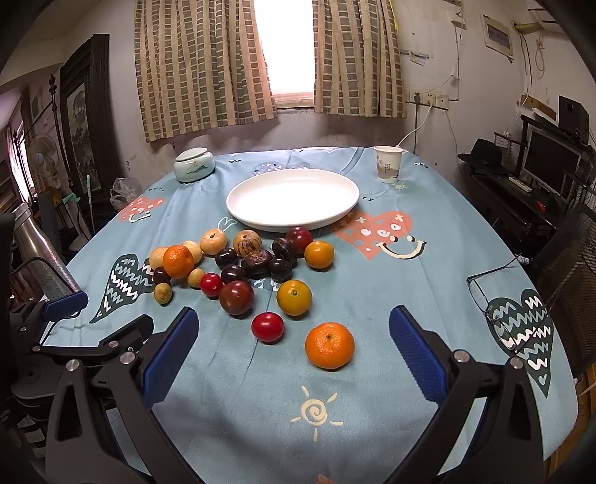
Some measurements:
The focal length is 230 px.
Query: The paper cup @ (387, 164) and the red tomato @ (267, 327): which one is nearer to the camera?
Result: The red tomato
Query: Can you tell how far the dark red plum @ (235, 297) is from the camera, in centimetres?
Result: 23.8 cm
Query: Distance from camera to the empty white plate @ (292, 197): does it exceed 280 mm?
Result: Yep
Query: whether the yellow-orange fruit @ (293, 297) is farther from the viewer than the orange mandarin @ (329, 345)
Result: Yep
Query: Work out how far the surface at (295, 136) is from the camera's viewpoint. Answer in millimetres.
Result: 1183 mm
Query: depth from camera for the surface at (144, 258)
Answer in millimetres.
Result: 348 mm
